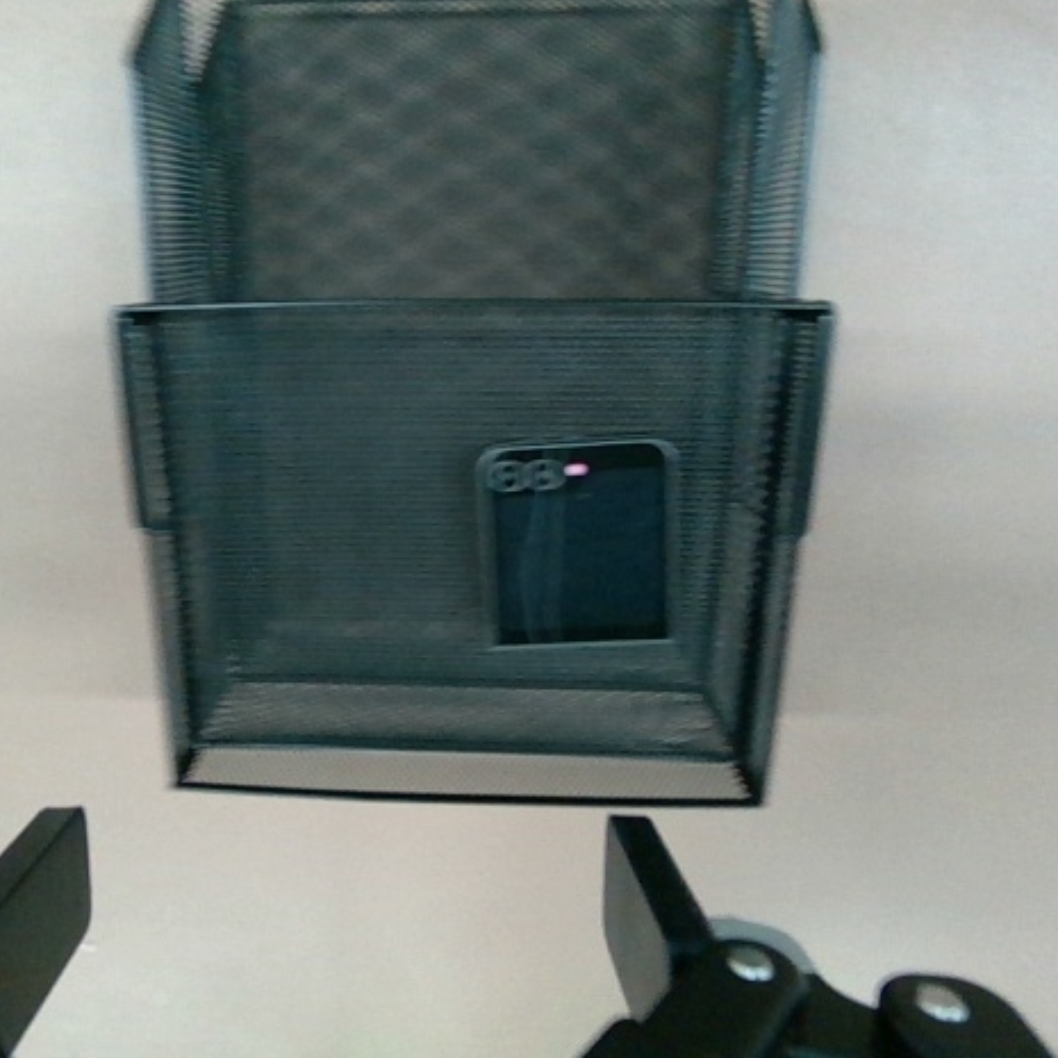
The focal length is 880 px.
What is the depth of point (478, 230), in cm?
44.1
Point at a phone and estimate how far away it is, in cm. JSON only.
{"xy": [576, 510], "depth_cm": 33.2}
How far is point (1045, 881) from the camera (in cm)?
52.8
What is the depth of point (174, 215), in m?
0.357
